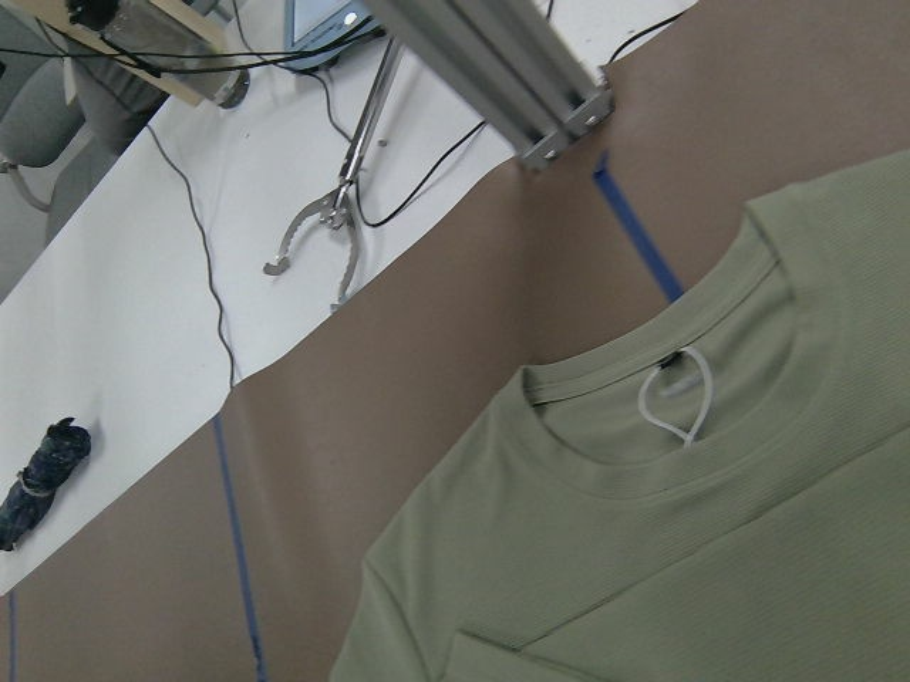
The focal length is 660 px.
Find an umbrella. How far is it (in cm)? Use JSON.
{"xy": [64, 446], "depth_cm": 90.4}
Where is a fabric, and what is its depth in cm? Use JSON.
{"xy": [573, 546], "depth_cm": 37.1}
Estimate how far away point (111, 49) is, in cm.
83.7
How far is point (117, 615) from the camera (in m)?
0.623
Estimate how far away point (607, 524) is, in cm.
36.2
